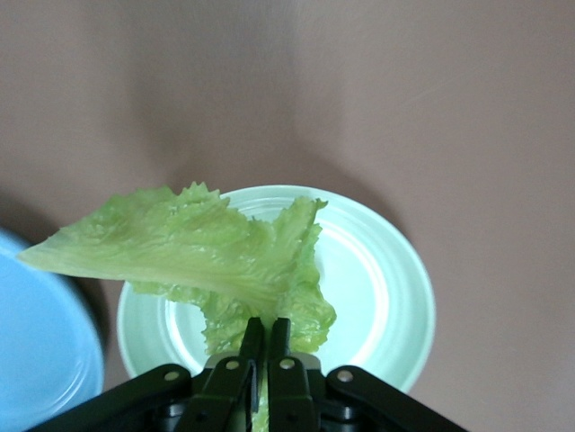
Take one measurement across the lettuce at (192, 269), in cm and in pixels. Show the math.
True span ≈ 10.7 cm
Edges: (64, 275), (317, 265)
Span in pixels = √((317 − 64)² + (275 − 265)²) = 253 px
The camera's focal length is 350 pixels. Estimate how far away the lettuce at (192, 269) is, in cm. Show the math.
Depth = focal length × true span ÷ span in pixels = 350 × 10.7 ÷ 253 = 14.8 cm
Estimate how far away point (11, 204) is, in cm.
20.5
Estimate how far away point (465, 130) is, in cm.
20.8
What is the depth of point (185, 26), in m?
0.180
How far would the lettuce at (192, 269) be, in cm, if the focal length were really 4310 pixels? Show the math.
Depth = focal length × true span ÷ span in pixels = 4310 × 10.7 ÷ 253 = 182.3 cm
